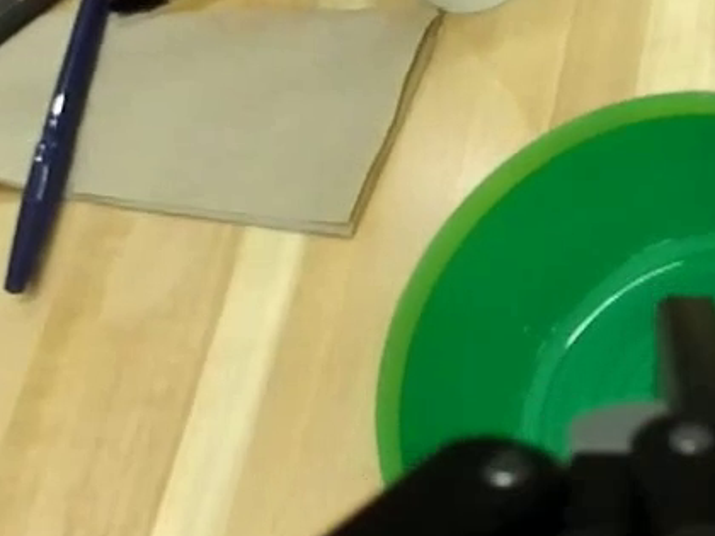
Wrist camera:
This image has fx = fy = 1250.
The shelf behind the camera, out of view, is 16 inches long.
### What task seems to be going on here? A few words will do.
Gripper reaching into or over a bowl

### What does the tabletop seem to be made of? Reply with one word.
Wood

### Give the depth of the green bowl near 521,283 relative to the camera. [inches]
11.8

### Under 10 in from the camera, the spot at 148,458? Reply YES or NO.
NO

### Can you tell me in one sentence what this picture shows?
A dark gripper is over a green bowl on a light wooden table, with a dark blue pen lying across some brownish-grey paper or napkins nearby.

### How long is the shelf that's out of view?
The shelf is 16 inches long.

